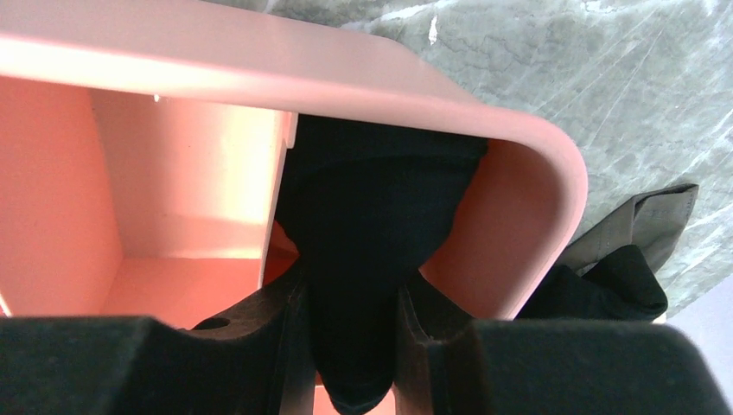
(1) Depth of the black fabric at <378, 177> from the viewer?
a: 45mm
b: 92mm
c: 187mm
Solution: b
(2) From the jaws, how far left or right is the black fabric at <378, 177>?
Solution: 7mm right
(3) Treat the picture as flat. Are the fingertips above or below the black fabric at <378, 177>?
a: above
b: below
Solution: b
